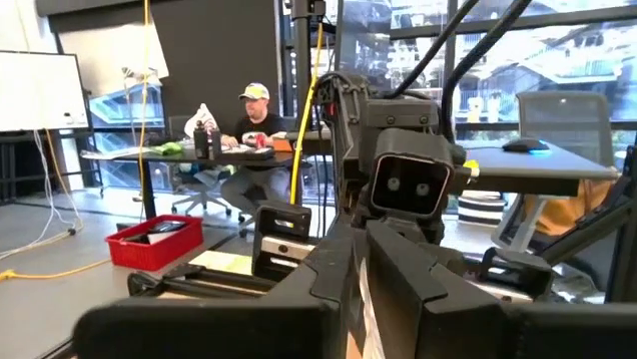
Seen from the camera, which is farther off, pixel (x=163, y=174) or pixel (x=229, y=259)?
Answer: Pixel (x=163, y=174) is more distant.
Seen from the camera, which is farther off, pixel (x=521, y=275) or pixel (x=539, y=186)?
Answer: Pixel (x=539, y=186) is more distant.
Seen from the camera, which is farther off, pixel (x=166, y=58) or pixel (x=513, y=59)?
Answer: Pixel (x=166, y=58) is more distant.
